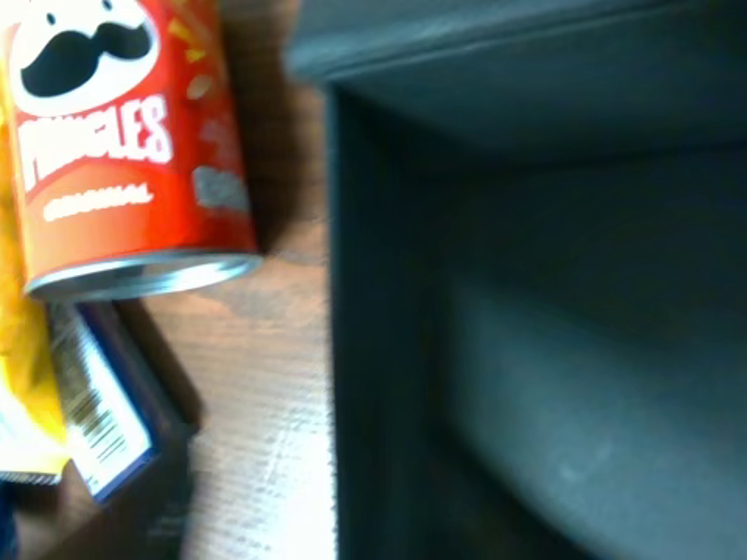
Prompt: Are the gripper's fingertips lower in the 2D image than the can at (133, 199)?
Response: Yes

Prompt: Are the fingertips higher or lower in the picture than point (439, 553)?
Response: Higher

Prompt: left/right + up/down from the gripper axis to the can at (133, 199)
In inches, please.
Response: 1.7 inches to the left; 1.5 inches up

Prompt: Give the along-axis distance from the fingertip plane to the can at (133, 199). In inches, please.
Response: About 1.9 inches

